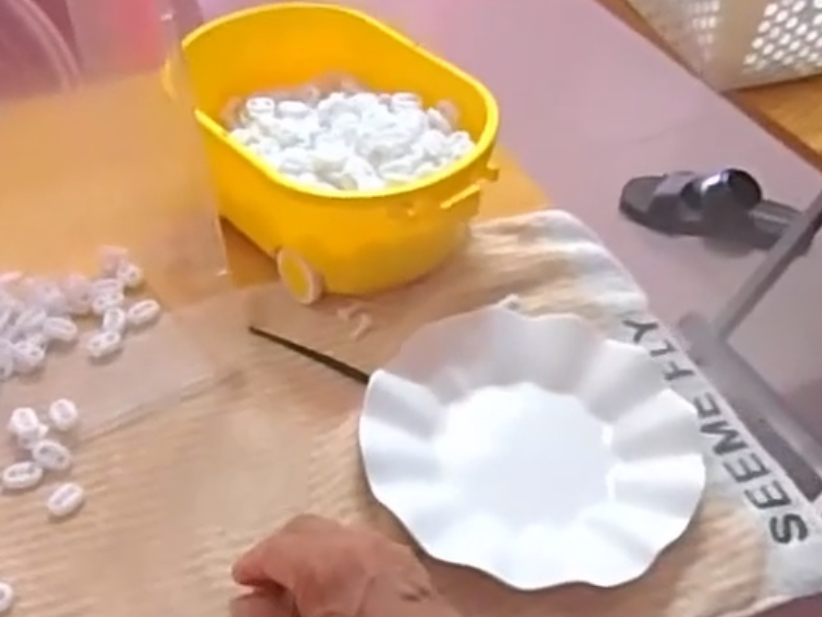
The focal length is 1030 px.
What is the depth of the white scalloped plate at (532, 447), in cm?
57.8
